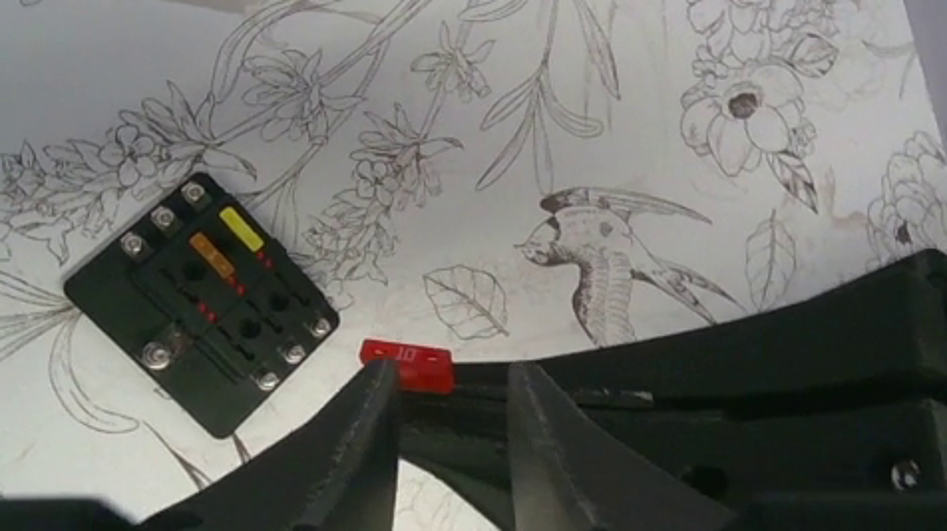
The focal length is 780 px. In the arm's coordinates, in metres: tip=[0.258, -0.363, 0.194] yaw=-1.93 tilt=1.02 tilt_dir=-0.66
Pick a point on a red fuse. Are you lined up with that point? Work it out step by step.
Red fuse: at (426, 370)
Going straight down, the gripper lands at: (253, 360)
Gap right in the image ≈ 0.005 m
Gap up in the image ≈ 0.001 m
Image right, in the arm's axes = (cos(yaw), sin(yaw)) = (cos(-1.93), sin(-1.93)) = (-0.352, -0.936)
Image up, in the arm's axes = (-sin(yaw), cos(yaw)) = (0.936, -0.352)
Move = gap right · image right + gap up · image up = 0.005 · (-0.352, -0.936) + 0.001 · (0.936, -0.352) = (-0.001, -0.005) m
Goal = tip + move = (0.258, -0.363) + (-0.001, -0.005) = (0.257, -0.368) m
Length of the move = √((-0.001)² + (-0.005)²) = 0.005 m
Lined up (within 0.02 m)? 0.005 < 0.02, so yes
